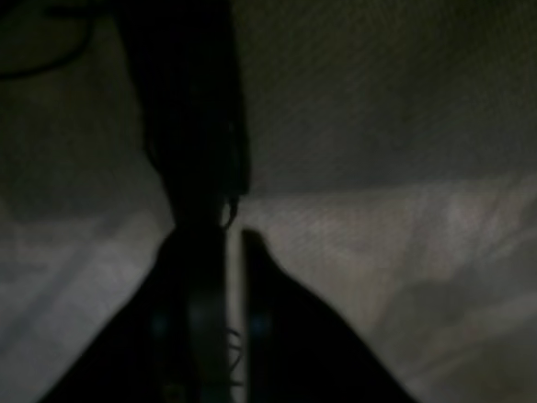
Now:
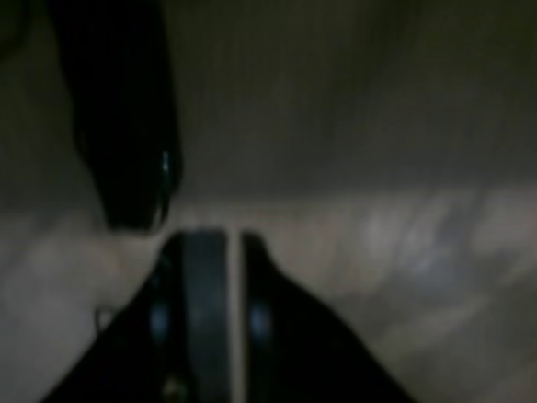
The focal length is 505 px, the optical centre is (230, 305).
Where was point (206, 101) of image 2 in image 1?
[276, 94]
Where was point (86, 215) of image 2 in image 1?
[154, 215]
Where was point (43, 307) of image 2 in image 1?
[112, 303]
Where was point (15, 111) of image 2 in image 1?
[79, 116]
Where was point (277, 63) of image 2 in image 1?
[353, 49]
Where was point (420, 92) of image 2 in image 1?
[513, 70]
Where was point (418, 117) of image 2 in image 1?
[510, 96]
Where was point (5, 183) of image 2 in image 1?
[72, 186]
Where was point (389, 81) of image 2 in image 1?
[478, 60]
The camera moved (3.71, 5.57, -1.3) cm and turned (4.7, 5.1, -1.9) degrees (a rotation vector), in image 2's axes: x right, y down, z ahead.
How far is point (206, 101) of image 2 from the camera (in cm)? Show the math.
Same point in image 1: (276, 94)
Lens distortion: small
Without the rotation = (276, 94) rotated by (-4.7, -5.1, 1.9) degrees = (236, 143)
Shift in y = 143 - 101 = 42 px
Pixels from centre = 143 - 305 = -162 px
Depth = (focal length * move down - pixels from centre * move ahead) / shift = (505 * 5.57 - (-162) * (-1.3)) / 42 = (2812.85 - 210.6) / 42 = 2602.25 / 42 = 62.0 cm
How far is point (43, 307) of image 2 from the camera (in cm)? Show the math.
Same point in image 1: (112, 303)
Lens distortion: small
Without the rotation = (112, 303) rotated by (-4.7, -5.1, 1.9) degrees = (62, 340)
Shift in y = 340 - 307 = 33 px
Pixels from centre = 340 - 305 = 35 px
Depth = (focal length * move down - pixels from centre * move ahead) / shift = (505 * 5.57 - 35 * (-1.3)) / 33 = (2812.85 - (-45.5)) / 33 = 2858.35 / 33 = 86.6 cm
